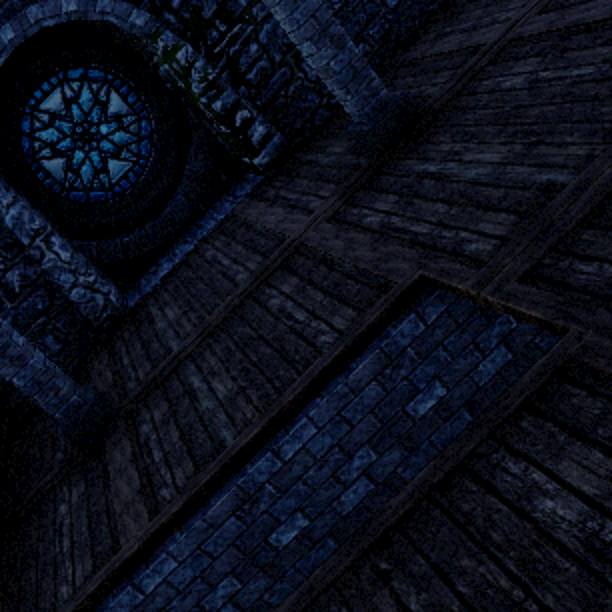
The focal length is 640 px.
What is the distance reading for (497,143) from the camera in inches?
231

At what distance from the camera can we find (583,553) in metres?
2.81

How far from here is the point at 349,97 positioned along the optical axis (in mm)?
7004

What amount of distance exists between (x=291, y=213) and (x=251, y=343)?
2.26 meters

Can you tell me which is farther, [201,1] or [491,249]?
[201,1]

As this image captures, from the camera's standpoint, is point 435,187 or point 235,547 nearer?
point 235,547

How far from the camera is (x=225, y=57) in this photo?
9045 mm

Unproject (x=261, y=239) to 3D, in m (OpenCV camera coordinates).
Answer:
(-0.60, -0.82, 7.92)

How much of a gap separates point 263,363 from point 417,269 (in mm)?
1535

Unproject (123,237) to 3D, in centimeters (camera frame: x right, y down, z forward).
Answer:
(-297, -111, 996)

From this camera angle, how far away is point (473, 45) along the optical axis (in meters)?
7.80

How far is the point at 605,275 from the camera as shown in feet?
12.8

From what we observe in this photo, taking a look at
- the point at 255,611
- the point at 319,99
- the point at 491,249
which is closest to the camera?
the point at 491,249

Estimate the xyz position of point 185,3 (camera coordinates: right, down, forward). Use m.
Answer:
(-1.69, -4.12, 8.67)

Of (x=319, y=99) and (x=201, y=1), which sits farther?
(x=319, y=99)

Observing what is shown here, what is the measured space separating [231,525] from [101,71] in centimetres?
745

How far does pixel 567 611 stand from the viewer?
2671mm

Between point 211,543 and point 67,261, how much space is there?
17.1 feet

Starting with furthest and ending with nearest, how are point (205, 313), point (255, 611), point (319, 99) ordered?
point (319, 99), point (205, 313), point (255, 611)

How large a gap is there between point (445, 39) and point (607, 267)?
5.65m

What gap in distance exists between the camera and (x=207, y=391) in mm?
5947

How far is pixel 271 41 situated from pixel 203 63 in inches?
44.4

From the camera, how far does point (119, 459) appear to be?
602cm
